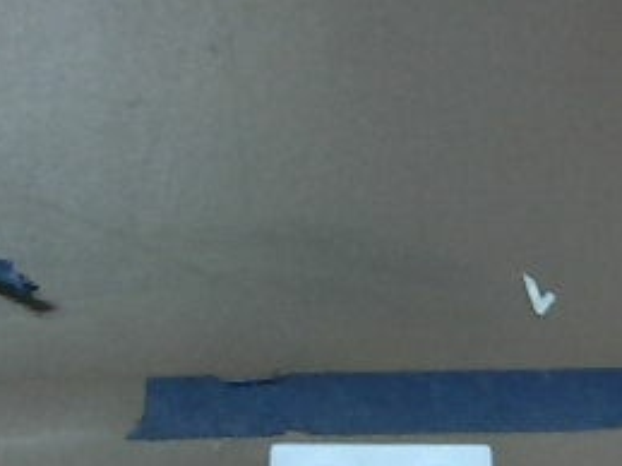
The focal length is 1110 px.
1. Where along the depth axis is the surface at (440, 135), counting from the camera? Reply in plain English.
The camera sees the surface at (440, 135) at a depth of 192 mm.
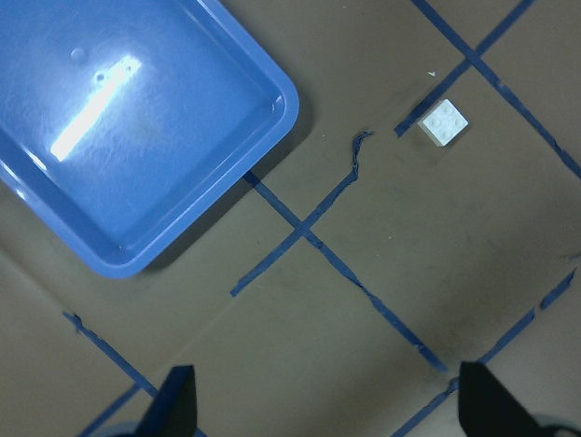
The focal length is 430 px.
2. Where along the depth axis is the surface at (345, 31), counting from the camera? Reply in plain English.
The camera sees the surface at (345, 31) at a depth of 422 mm.
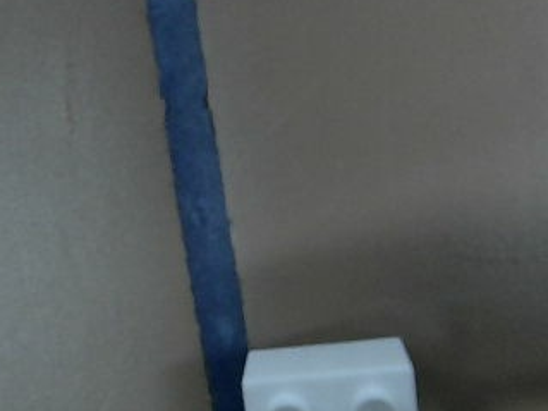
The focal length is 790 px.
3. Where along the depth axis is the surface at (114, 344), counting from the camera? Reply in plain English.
The camera sees the surface at (114, 344) at a depth of 174 mm.
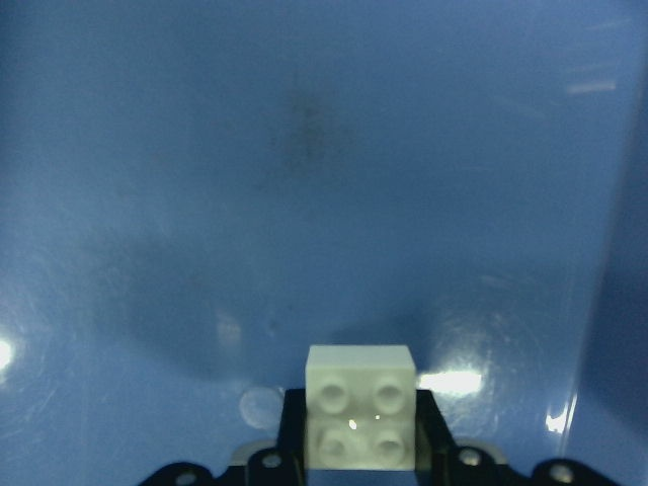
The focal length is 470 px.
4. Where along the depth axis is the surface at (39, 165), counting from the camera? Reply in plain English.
The camera sees the surface at (39, 165) at a depth of 152 mm.
